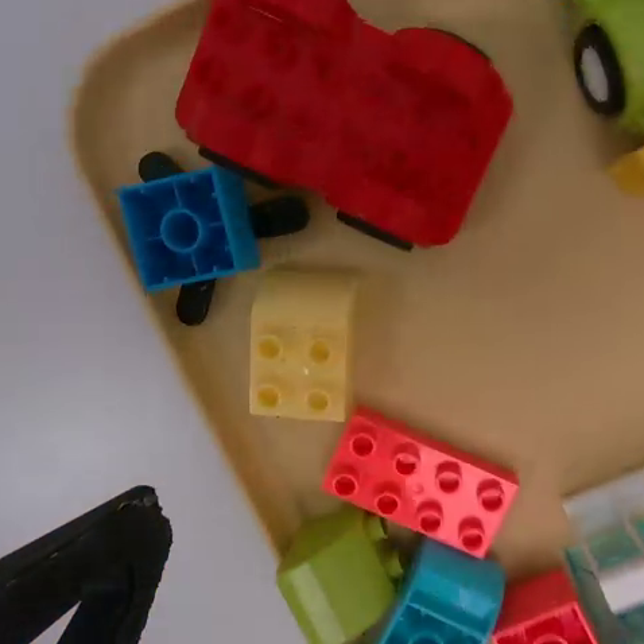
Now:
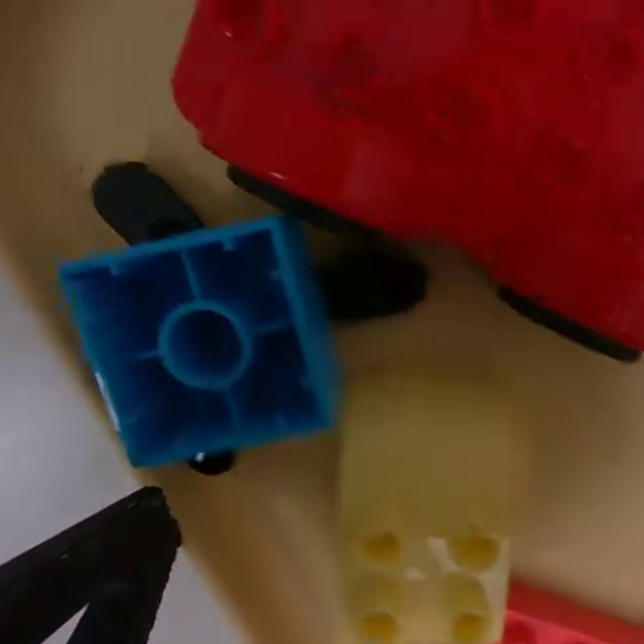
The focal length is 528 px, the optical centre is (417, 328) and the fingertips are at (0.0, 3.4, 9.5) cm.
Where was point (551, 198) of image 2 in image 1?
[356, 162]
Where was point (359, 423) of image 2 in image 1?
[265, 287]
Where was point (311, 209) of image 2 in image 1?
[238, 167]
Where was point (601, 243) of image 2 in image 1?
[380, 184]
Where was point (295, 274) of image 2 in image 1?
[224, 195]
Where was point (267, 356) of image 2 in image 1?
[213, 238]
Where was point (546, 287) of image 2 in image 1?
[355, 206]
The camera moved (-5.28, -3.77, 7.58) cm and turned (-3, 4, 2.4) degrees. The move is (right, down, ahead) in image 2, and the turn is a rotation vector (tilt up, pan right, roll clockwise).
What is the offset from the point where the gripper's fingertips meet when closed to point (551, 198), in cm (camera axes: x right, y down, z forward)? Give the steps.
In image 1: (356, 162)
Lens distortion: small
Corrected for the turn = (356, 162) rotated by (3, -4, -2.4) degrees = (309, 133)
Shift in x = 309 - 551 = -242 px
Pixels from centre = 309 - 417 = -108 px
Depth = (focal length × move right - pixels from centre × move ahead) / shift = (528 × (-5.28) - (-108) × 7.58) / (-242) = (-2787.84 - (-818.64)) / (-242) = -1969.2 / (-242) = 8.1 cm
Right of the camera = (x - centre x) × depth / focal length = (551 - 417) × 8.1 / 528 = 2.1 cm
Down from the camera = (y - centre y) × depth / focal length = (198 - 328) × 8.1 / 528 = -2.0 cm
From the fingertips = (right, down, depth) - fingertips = (2.1, -2.0, 8.1) - (0.0, 3.4, 9.5) = (2.1, -5.4, -1.4) cm
Between the fingers? no
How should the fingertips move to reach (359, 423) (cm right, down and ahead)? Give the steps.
In image 1: (265, 287)
Lens distortion: small
Corrected for the turn = (265, 287) rotated by (3, -4, -2.4) degrees = (221, 265)
Shift in y = 265 - 423 = -158 px
Pixels from centre = 265 - 328 = -63 px
Depth = (focal length × move down - pixels from centre × move ahead) / shift = (528 × (-3.77) - (-63) × 7.58) / (-158) = (-1990.56 - (-477.54)) / (-158) = -1513.02 / (-158) = 9.6 cm
Right of the camera = (x - centre x) × depth / focal length = (359 - 417) × 9.6 / 528 = -1.1 cm
Down from the camera = (y - centre y) × depth / focal length = (423 - 328) × 9.6 / 528 = 1.7 cm
From the fingertips = (right, down, depth) - fingertips = (-1.1, 1.7, 9.6) - (0.0, 3.4, 9.5) = (-1.1, -1.7, 0.1) cm
Between the fingers? maybe
